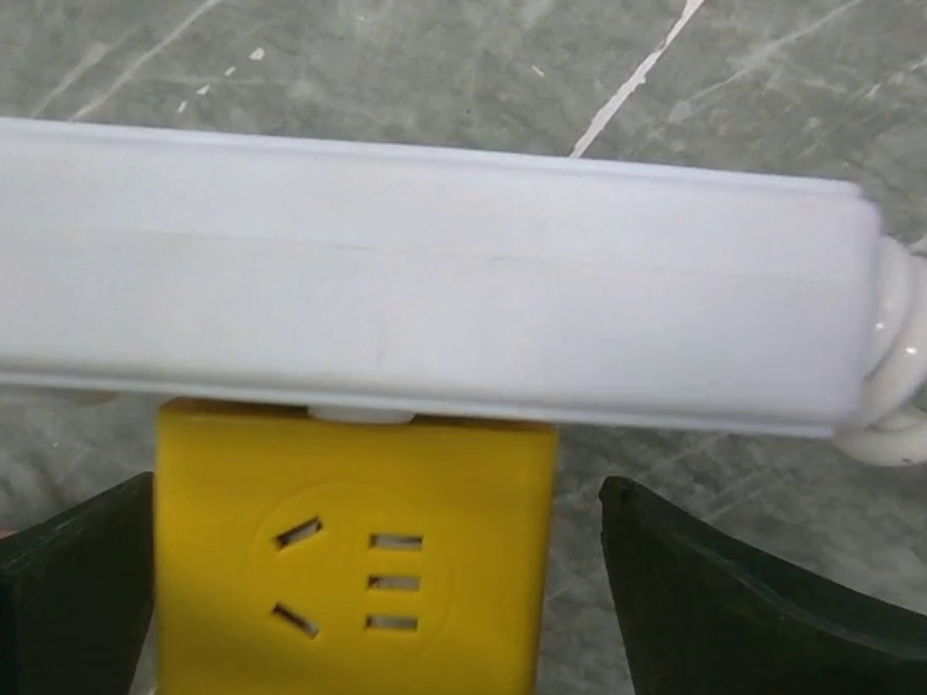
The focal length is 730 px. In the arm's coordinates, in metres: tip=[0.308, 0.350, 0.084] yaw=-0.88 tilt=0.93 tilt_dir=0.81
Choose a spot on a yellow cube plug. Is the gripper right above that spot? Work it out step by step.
Yellow cube plug: pixel (354, 589)
Spot straight below the gripper: (382, 492)
Offset right in the image ~ 0.006 m (measured in the arm's xy plane; from this camera angle, the point appears left of the landing spot)
Offset up in the image ~ -0.010 m
Image right, in the arm's axes = (cos(yaw), sin(yaw)) = (cos(-0.88), sin(-0.88)) = (0.637, -0.771)
Image up, in the arm's axes = (-sin(yaw), cos(yaw)) = (0.771, 0.637)
Move = offset right * image right + offset up * image up = 0.006 * (0.637, -0.771) + (-0.010) * (0.771, 0.637) = (-0.004, -0.011) m
Target = tip + move = (0.308, 0.350) + (-0.004, -0.011) = (0.304, 0.339) m
Distance to move = sqrt((-0.004)**2 + (-0.011)**2) = 0.012 m
Lined up (within 0.02 m)? 0.012 < 0.02, so yes
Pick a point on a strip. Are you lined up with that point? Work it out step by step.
Strip: pixel (273, 270)
Spot straight below the gripper: (382, 492)
Offset right in the image ~ 0.005 m (measured in the arm's xy plane; from this camera angle, the point appears left of the landing spot)
Offset up in the image ~ 0.027 m
Image right, in the arm's axes = (cos(yaw), sin(yaw)) = (cos(-0.88), sin(-0.88)) = (0.637, -0.771)
Image up, in the arm's axes = (-sin(yaw), cos(yaw)) = (0.771, 0.637)
Move = offset right * image right + offset up * image up = 0.005 * (0.637, -0.771) + 0.027 * (0.771, 0.637) = (0.024, 0.013) m
Target = tip + move = (0.308, 0.350) + (0.024, 0.013) = (0.332, 0.363) m
Distance to move = sqrt(0.024**2 + 0.013**2) = 0.027 m
Lined up (within 0.02 m)? 0.027 >= 0.02, so no
